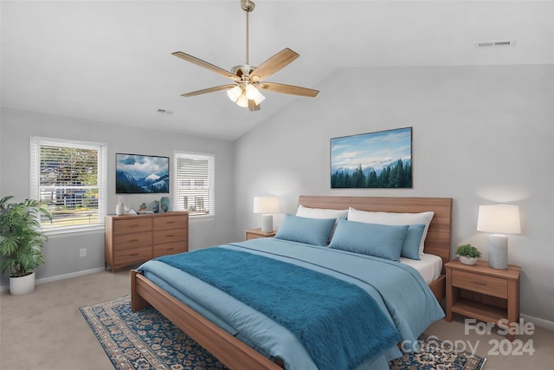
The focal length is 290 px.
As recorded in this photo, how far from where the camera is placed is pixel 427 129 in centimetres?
336

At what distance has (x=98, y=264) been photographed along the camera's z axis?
4438 millimetres

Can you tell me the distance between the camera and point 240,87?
7.77 ft

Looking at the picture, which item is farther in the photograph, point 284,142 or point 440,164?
point 284,142

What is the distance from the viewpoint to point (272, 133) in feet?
17.0

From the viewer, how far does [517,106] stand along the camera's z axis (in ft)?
9.18

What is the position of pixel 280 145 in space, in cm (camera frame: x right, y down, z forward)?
(7, -69, 503)

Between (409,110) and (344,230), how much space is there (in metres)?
1.66

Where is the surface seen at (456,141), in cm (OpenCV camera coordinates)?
(195, -47, 315)

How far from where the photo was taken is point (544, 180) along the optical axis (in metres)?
2.66

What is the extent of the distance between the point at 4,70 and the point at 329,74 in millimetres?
3877

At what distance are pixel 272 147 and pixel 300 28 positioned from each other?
2.37 metres

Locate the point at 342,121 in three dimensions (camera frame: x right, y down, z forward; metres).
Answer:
(0.94, -0.90, 4.16)

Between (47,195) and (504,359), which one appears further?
(47,195)

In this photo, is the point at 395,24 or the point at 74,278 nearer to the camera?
the point at 395,24

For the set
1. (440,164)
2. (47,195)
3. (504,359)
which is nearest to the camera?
(504,359)

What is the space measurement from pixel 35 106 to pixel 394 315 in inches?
186

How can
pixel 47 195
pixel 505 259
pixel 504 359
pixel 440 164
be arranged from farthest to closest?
1. pixel 47 195
2. pixel 440 164
3. pixel 505 259
4. pixel 504 359

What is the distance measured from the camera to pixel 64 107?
3896 mm

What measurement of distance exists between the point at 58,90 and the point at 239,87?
8.73 feet

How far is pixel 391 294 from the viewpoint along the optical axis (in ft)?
7.04

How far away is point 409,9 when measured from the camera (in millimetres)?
2521

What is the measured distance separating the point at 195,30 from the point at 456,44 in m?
2.59
